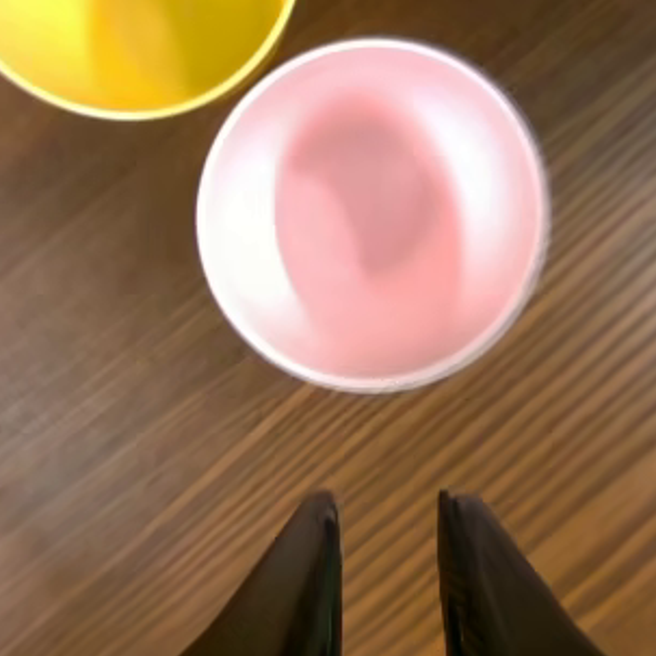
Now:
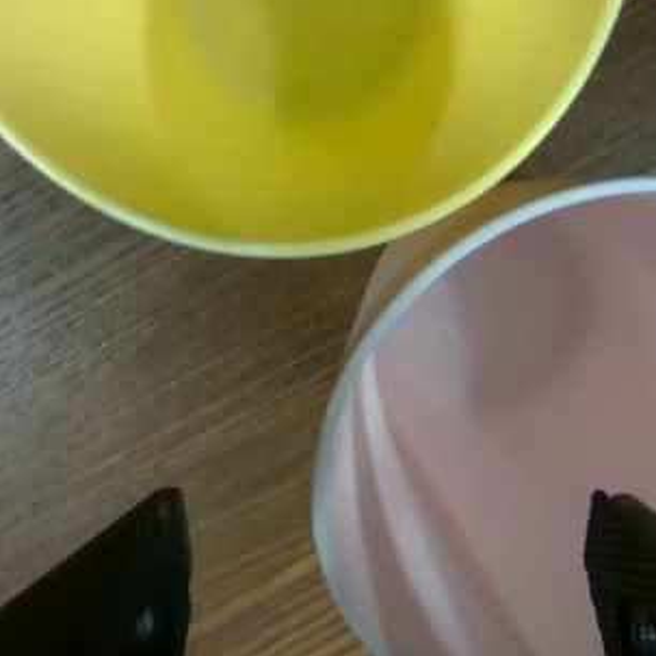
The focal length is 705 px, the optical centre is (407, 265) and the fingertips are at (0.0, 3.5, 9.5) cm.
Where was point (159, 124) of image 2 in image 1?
[98, 88]
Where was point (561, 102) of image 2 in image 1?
out of view
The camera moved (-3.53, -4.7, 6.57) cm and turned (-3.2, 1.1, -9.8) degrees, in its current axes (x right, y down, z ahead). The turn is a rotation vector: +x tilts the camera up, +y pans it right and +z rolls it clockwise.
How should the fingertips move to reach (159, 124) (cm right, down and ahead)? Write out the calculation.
Match in image 1: (98, 88)
Lens distortion: small
With the camera's turn undone = (98, 88) rotated by (3.2, -1.1, 9.8) degrees = (115, -9)
Parallax in y = -9 − 124 = -133 px
Pixels from centre = -9 − 265 = -274 px
Depth = (focal length × move down − pixels from centre × move ahead) ÷ parallax = (705 × (-4.7) − (-274) × 6.57) ÷ (-133) = (-3313.5 − (-1800.18)) ÷ (-133) = -1513.32 ÷ (-133) = 11.4 cm
Right of the camera = (x − centre x) × depth ÷ focal length = (159 − 407) × 11.4 ÷ 705 = -4.0 cm
Down from the camera = (y − centre y) × depth ÷ focal length = (124 − 265) × 11.4 ÷ 705 = -2.3 cm
Offset = (right, down, depth) − fingertips = (-4.0, -2.3, 11.4) − (0.0, 3.5, 9.5) = (-4.0, -5.8, 1.9) cm
Would closing now pinch that exact spot? no
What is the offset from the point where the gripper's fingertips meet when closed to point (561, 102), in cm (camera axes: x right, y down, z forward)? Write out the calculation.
Match in image 1: out of view, so can't triangulate
Estimated depth ≈ 7.5 cm
Right of the camera = (x − centre x) × depth ÷ focal length = (561 − 407) × 7.5 ÷ 705 = 1.6 cm
Down from the camera = (y − centre y) × depth ÷ focal length = (102 − 265) × 7.5 ÷ 705 = -1.7 cm
Offset = (right, down, depth) − fingertips = (1.6, -1.7, 7.5) − (0.0, 3.5, 9.5) = (1.6, -5.2, -2.0) cm
Would closing now pinch that exact spot? no
